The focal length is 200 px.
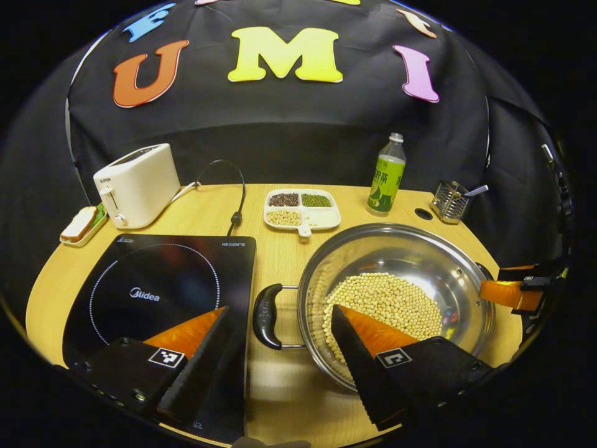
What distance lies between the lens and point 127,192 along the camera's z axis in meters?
0.289

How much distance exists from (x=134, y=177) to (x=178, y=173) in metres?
0.301

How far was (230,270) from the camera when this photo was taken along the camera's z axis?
0.777ft

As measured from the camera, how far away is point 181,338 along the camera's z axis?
0.085 meters

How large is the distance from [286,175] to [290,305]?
1.638 ft

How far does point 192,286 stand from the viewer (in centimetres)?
20.6

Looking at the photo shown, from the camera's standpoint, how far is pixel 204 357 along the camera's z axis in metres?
0.074

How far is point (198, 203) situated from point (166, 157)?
0.173 meters

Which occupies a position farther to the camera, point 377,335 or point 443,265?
point 443,265

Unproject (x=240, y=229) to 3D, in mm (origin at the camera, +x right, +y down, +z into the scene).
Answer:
(-114, 13, 382)

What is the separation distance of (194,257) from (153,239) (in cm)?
10.1

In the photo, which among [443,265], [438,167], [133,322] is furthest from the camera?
[438,167]

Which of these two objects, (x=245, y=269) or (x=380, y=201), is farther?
(x=380, y=201)

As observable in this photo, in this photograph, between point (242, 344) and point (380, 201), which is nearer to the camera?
point (242, 344)

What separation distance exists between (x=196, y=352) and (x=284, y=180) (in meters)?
0.623

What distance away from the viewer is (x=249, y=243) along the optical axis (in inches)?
11.18

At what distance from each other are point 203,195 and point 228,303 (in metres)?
0.401

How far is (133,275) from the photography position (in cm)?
19.6

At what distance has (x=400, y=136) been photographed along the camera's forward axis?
346mm

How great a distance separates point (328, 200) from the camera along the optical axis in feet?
1.550

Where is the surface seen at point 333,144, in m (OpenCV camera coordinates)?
(0.116, -0.291, 0.586)

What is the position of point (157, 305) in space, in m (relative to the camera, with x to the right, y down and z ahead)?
(-0.163, 0.108, 0.171)

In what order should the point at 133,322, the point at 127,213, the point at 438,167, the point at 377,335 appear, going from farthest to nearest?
1. the point at 438,167
2. the point at 127,213
3. the point at 133,322
4. the point at 377,335
